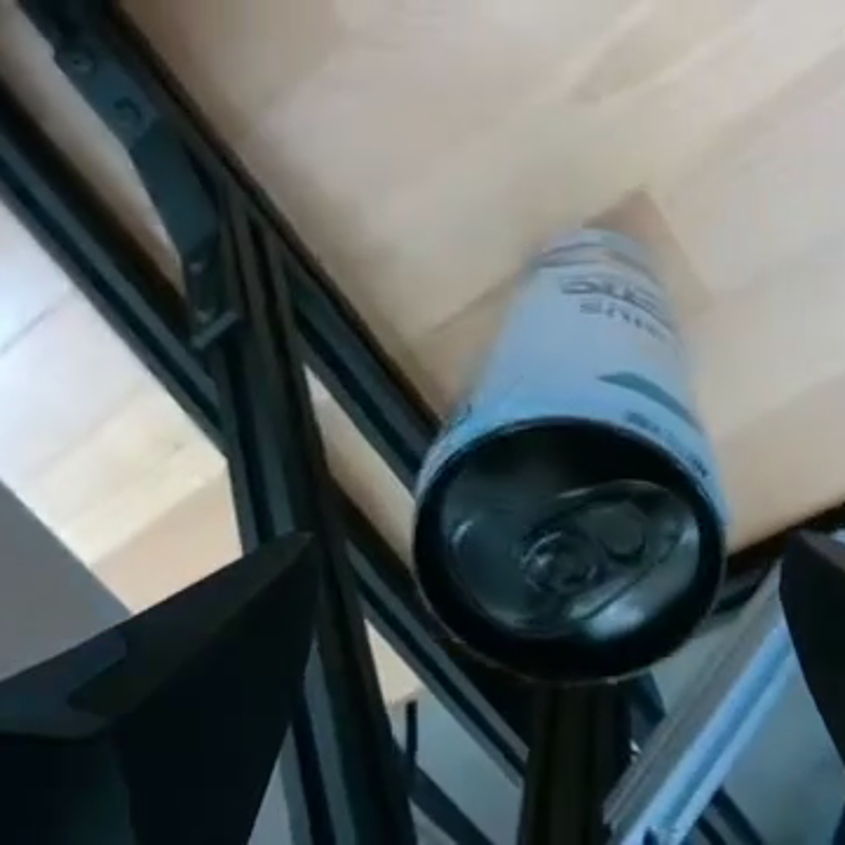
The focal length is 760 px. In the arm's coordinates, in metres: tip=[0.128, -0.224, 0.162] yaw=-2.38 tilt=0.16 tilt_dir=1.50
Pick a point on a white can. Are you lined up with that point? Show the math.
White can: pixel (583, 480)
Spot straight below the gripper: (549, 477)
Gap right in the image ≈ 0.006 m
Gap up in the image ≈ -0.001 m
Image right, in the arm's axes = (cos(yaw), sin(yaw)) = (cos(-2.38), sin(-2.38)) = (-0.724, -0.690)
Image up, in the arm's axes = (-sin(yaw), cos(yaw)) = (0.690, -0.724)
Move = gap right · image right + gap up · image up = 0.006 · (-0.724, -0.690) + (-0.001) · (0.690, -0.724) = (-0.005, -0.003) m
Goal = tip + move = (0.128, -0.224) + (-0.005, -0.003) = (0.123, -0.227) m
Length of the move = √((-0.005)² + (-0.003)²) = 0.006 m
Lined up (within 0.02 m)? 0.006 < 0.02, so yes
